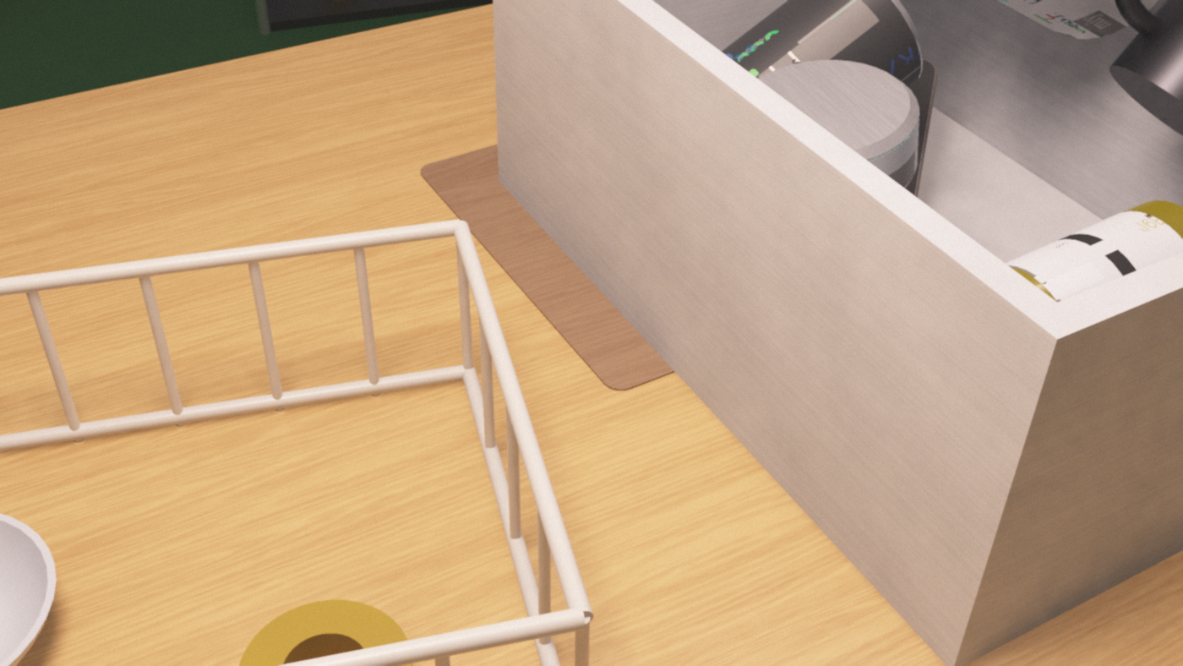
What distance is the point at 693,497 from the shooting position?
1.927 feet

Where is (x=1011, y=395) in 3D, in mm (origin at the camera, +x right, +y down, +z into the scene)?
(139, 21, 435)

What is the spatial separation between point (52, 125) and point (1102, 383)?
0.656 m

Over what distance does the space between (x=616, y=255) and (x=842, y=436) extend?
182 mm

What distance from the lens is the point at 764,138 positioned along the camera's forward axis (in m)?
0.518

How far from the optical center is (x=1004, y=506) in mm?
456

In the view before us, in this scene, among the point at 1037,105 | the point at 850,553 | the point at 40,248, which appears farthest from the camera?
the point at 1037,105

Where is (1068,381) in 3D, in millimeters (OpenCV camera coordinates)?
(155, 16, 427)

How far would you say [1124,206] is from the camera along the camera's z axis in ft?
2.424

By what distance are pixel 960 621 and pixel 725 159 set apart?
0.207m

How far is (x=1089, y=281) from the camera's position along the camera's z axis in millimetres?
521

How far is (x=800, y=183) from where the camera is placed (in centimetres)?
50.5

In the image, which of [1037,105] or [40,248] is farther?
[1037,105]

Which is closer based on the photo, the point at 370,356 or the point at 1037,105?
the point at 370,356

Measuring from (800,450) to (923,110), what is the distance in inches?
10.75

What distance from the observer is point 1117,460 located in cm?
48.1

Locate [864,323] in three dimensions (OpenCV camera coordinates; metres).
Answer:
(0.103, -0.004, 0.496)

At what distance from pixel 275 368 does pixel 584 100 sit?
198 mm

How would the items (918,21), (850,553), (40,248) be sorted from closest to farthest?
1. (850,553)
2. (40,248)
3. (918,21)

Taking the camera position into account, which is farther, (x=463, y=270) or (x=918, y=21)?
(x=918, y=21)

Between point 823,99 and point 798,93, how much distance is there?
12mm

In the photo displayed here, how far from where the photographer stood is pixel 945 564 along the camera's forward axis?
0.498 meters

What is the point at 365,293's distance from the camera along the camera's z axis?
596mm
